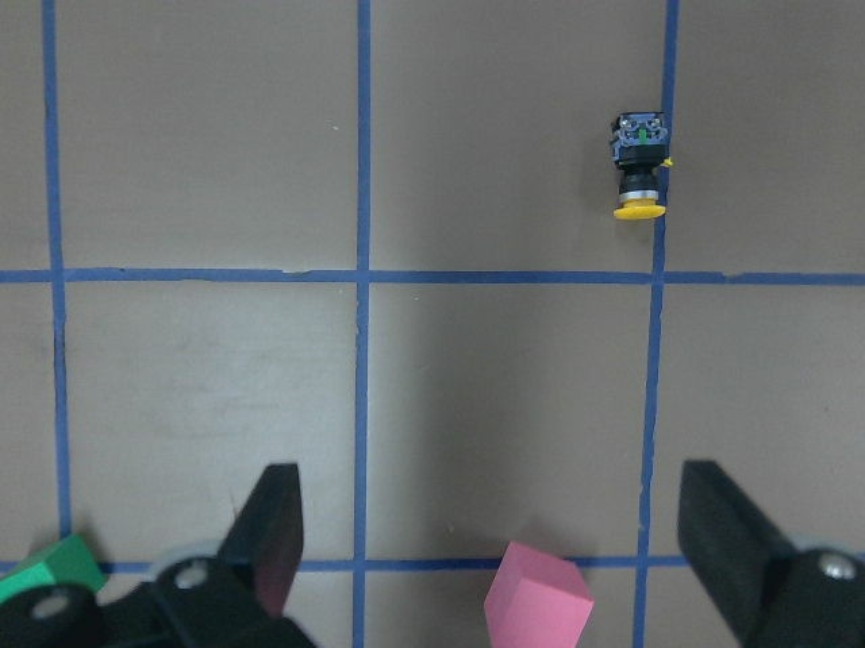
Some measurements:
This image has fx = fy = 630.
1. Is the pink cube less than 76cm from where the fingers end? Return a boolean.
true
